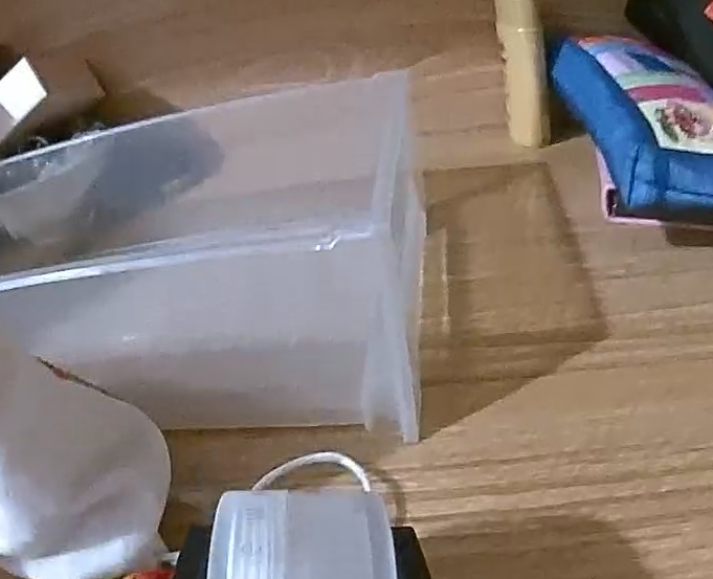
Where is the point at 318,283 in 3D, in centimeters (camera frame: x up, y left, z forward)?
(0.2, 1.0, 17.2)

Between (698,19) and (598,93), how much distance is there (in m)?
0.07

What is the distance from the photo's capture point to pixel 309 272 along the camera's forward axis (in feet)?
0.56

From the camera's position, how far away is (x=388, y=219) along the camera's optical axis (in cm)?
16.3

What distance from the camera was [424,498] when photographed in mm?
179

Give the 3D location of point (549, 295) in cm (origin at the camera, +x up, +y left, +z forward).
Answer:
(-0.1, -7.8, 25.4)

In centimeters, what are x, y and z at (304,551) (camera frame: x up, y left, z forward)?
(-4.1, 0.8, 9.4)

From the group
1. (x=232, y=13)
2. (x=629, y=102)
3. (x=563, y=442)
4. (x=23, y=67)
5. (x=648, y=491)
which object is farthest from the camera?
(x=232, y=13)

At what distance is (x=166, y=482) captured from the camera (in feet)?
0.56

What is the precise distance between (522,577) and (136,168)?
274 millimetres

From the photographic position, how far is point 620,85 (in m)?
0.28

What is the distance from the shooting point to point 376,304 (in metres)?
0.17

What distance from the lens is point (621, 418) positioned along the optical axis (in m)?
0.19

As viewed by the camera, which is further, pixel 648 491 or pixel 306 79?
pixel 306 79

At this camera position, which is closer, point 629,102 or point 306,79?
point 629,102

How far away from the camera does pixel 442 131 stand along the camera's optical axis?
1.384ft

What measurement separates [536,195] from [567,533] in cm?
21.0

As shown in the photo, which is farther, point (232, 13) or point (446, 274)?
point (232, 13)

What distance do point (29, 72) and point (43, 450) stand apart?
0.949 feet

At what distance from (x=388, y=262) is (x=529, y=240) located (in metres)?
0.15

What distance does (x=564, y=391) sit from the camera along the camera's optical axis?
0.680 feet

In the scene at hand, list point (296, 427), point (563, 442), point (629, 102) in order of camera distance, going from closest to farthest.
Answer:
point (563, 442)
point (296, 427)
point (629, 102)

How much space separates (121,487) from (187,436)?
0.194 feet
